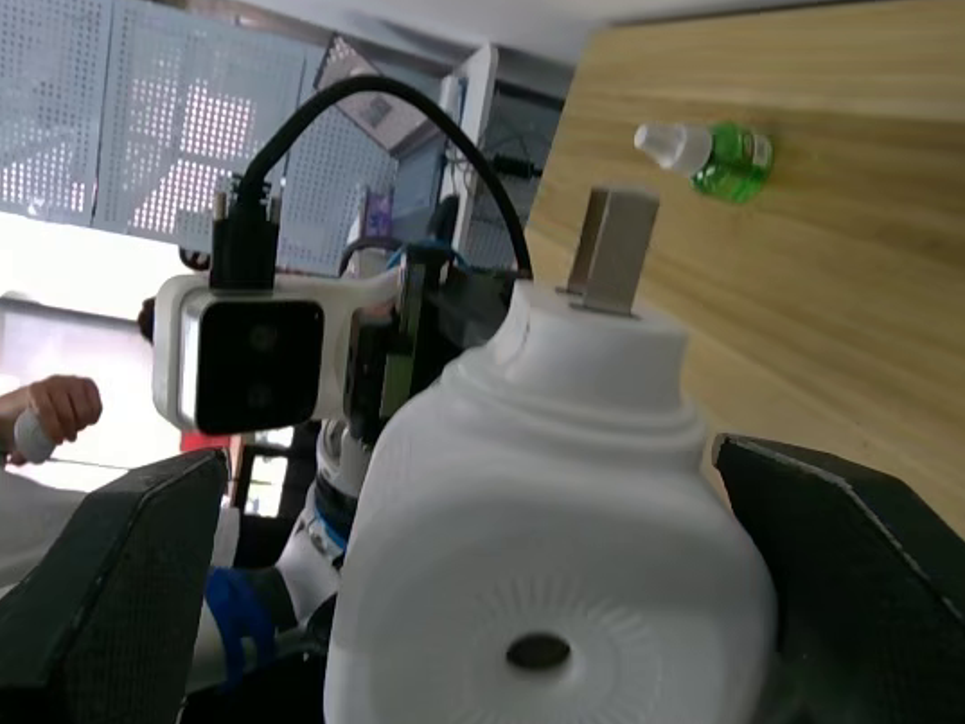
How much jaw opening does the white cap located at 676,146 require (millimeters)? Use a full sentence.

The breadth of the white cap located at 676,146 is about 25mm.

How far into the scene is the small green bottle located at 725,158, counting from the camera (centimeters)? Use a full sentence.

Looking through the camera, the small green bottle located at 725,158 is about 40.1cm away.

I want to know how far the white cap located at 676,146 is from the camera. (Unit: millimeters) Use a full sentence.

From where the picture was taken, the white cap located at 676,146 is about 399mm away.

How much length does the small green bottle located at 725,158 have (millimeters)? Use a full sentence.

The longest measurement of the small green bottle located at 725,158 is around 79mm.

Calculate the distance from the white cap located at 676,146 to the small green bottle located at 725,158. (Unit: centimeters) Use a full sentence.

The actual distance between the white cap located at 676,146 and the small green bottle located at 725,158 is close to 2.9cm.

